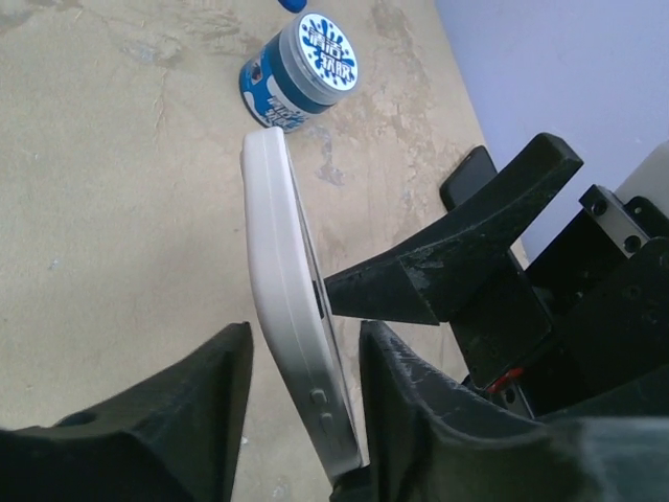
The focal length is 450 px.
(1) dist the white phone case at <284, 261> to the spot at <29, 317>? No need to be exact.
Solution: Roughly 19 cm
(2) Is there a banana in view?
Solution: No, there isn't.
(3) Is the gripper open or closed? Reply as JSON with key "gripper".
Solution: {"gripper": "open"}
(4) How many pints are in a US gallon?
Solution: 8 pints
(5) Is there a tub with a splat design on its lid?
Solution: Yes, there is.
